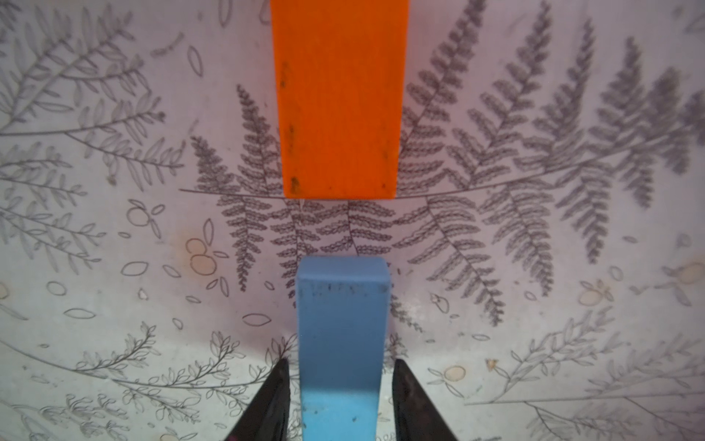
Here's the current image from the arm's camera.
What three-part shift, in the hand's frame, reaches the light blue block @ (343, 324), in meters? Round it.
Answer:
0.00 to the left, then 0.03 up, then 0.01 back
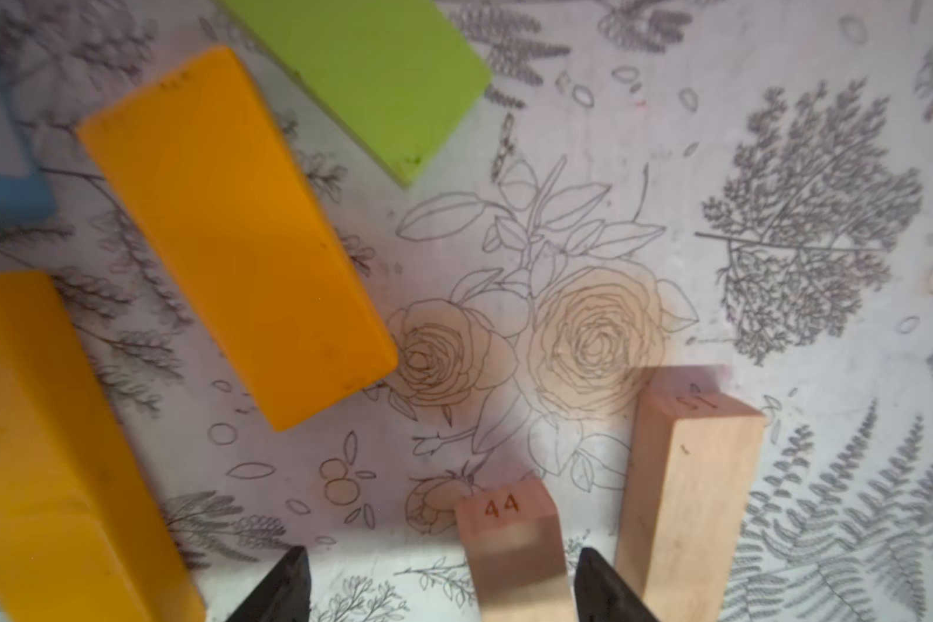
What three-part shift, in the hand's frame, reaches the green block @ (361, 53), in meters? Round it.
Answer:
0.01 to the left, then 0.10 up, then 0.02 forward
